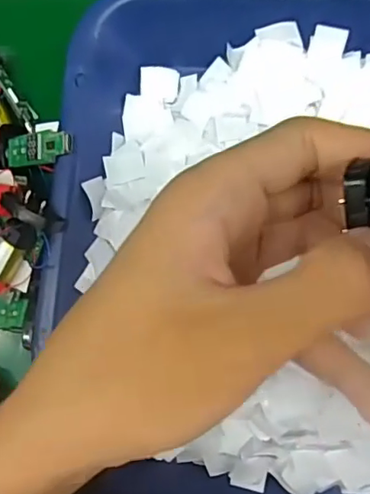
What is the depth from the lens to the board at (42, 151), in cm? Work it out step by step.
Edge pixels: (5, 152), (71, 145)
Physical size across the view ≈ 3.3 cm
Size in the image = sqrt((71 - 5)^2 + (152 - 145)^2) = 66 px
Focal length ≈ 550 px
Distance = focal length * physical size / size in the image = 550 * 3.3 / 66 = 27.5 cm
